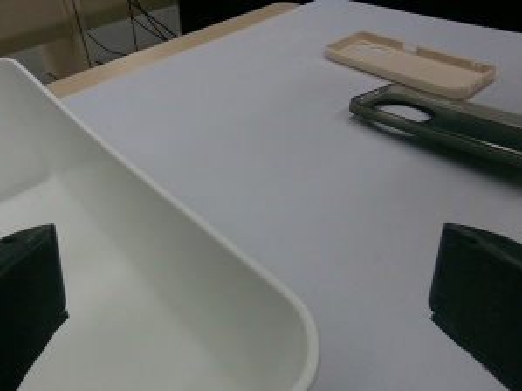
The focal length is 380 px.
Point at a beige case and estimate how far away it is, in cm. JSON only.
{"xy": [451, 75], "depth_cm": 39.5}
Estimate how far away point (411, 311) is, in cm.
20.9
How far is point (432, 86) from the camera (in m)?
0.38
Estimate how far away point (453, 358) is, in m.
0.19
